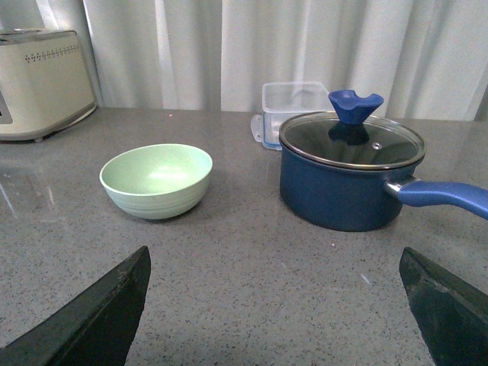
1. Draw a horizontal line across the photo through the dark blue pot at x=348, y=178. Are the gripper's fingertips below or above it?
below
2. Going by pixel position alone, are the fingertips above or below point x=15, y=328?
above
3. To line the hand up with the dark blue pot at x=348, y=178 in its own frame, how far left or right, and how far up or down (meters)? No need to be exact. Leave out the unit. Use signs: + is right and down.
0.10, 0.08
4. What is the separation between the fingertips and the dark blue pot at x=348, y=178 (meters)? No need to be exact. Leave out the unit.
0.23
